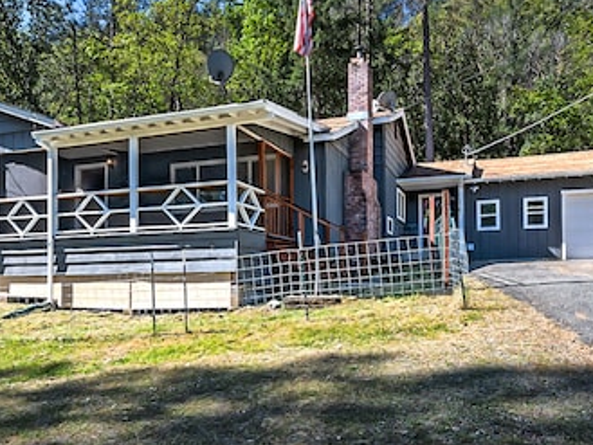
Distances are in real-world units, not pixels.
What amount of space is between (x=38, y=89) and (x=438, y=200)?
17.0m

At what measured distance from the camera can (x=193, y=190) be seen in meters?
12.3

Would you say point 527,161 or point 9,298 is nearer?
point 9,298

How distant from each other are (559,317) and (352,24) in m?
19.8

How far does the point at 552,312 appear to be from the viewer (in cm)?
764

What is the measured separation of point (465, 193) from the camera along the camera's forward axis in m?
17.5

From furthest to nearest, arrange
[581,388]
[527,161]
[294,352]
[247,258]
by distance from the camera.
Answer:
[527,161], [247,258], [294,352], [581,388]

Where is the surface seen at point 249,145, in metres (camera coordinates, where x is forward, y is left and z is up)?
(12.22, 0.94, 1.57)

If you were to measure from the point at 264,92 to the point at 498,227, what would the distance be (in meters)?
12.1

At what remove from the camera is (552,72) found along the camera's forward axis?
2858 cm

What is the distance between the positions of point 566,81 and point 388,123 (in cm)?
1616

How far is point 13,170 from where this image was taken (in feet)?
42.3

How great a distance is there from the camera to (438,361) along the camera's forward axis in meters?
5.77

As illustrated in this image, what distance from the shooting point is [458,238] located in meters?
9.52

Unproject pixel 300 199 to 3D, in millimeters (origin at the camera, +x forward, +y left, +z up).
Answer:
(12834, -79, 504)

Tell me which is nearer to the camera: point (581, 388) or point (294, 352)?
point (581, 388)

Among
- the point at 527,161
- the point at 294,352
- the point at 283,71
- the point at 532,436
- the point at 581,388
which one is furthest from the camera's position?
the point at 283,71

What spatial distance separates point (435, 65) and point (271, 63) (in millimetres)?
7675

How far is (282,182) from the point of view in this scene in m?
12.7

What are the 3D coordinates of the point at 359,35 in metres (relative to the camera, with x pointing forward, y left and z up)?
(24.84, -2.61, 7.74)

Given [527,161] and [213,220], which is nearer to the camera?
[213,220]

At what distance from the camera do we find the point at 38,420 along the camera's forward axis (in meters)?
5.06

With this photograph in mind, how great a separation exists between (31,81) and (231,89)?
8083mm
